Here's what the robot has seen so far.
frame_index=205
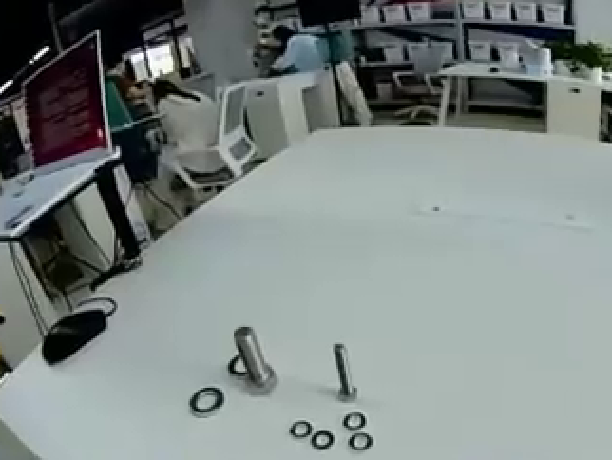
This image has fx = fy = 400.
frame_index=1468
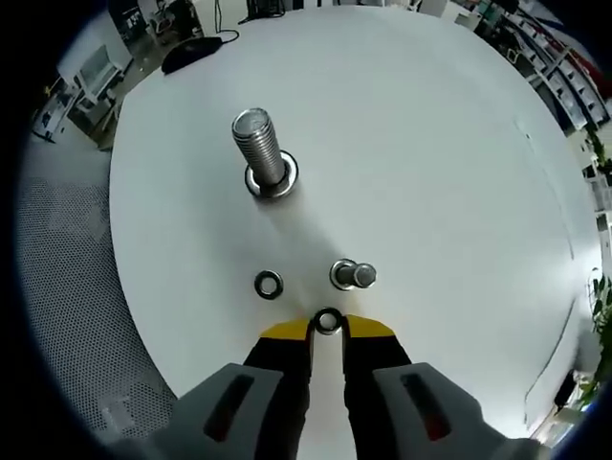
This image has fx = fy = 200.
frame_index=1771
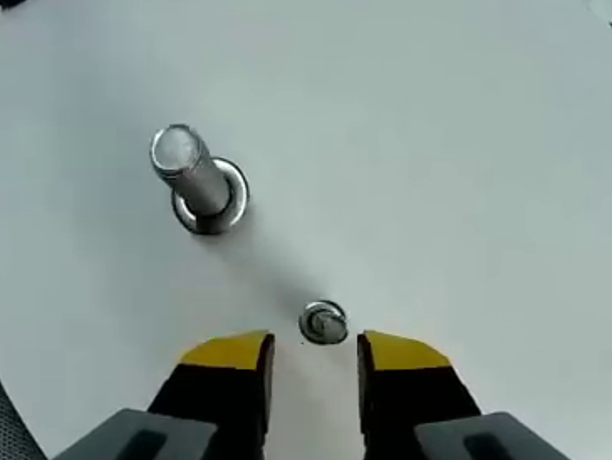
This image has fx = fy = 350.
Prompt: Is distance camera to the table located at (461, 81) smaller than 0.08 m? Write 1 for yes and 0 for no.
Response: 0

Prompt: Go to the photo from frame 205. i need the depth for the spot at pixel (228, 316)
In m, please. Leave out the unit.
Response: 0.475

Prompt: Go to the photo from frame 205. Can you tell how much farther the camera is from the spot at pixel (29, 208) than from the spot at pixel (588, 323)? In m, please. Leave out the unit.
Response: 0.242

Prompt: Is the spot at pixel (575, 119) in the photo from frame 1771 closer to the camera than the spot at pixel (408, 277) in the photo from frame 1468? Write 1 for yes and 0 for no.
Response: 0

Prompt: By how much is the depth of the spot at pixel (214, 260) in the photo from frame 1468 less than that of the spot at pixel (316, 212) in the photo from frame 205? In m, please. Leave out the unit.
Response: 0.565

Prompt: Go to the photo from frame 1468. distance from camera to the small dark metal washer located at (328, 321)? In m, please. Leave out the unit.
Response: 0.133

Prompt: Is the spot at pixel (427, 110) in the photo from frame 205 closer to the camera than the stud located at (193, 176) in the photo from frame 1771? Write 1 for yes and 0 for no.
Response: 0

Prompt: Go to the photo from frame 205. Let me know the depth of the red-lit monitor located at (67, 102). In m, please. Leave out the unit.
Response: 0.690

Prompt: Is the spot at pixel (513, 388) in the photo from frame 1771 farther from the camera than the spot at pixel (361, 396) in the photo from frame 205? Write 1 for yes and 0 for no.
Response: 0

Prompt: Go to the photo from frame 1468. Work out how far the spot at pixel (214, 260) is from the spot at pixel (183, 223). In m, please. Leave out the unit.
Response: 0.045

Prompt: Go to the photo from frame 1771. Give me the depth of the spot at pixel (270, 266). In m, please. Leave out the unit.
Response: 0.181

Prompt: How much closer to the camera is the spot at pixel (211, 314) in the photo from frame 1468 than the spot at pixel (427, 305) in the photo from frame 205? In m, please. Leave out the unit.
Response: 0.294

